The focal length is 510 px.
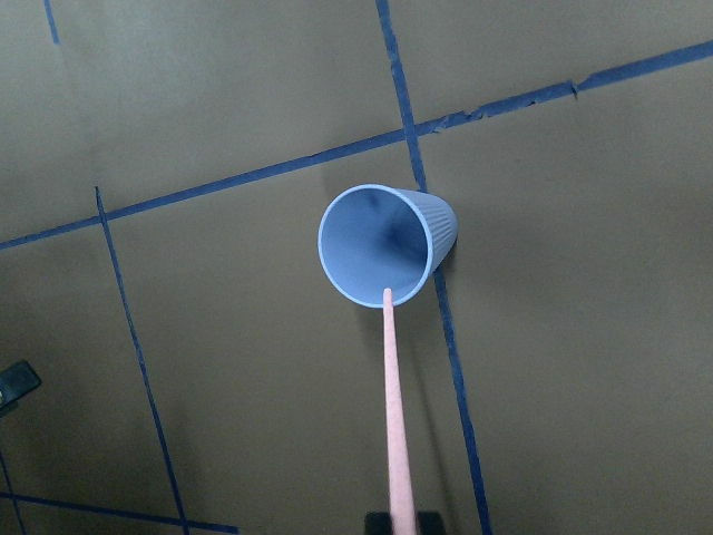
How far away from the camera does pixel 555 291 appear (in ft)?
1.30

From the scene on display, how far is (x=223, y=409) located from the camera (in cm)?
58.7

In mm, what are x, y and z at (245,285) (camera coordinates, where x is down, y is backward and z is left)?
(21, -537, 117)

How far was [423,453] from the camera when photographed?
478 millimetres

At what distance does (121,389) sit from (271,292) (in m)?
0.29

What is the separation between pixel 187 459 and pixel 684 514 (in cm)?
51.9

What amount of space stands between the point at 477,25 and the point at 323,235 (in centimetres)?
19.7

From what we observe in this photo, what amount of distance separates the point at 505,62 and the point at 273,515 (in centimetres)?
51.9

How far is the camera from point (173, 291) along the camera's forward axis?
1.928 feet

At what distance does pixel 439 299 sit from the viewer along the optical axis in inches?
17.39

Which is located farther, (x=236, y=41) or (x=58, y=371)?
(x=58, y=371)

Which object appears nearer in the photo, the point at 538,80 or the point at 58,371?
the point at 538,80

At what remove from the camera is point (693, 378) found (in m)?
0.36

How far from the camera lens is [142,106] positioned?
21.83 inches

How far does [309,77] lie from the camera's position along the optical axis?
0.46 metres

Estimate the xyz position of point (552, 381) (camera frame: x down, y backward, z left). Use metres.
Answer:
(0.092, -0.411, -0.155)

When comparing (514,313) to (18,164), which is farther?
(18,164)

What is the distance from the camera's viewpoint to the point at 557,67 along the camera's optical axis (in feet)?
1.20

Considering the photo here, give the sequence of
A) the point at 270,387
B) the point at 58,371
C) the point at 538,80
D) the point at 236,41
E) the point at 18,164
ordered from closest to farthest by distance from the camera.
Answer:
1. the point at 538,80
2. the point at 236,41
3. the point at 270,387
4. the point at 18,164
5. the point at 58,371

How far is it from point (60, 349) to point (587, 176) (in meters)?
0.69

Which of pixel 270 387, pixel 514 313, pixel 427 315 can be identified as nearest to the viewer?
pixel 514 313

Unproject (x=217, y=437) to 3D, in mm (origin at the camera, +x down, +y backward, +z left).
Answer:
(200, -600, 163)

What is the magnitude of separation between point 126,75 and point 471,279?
1.401ft
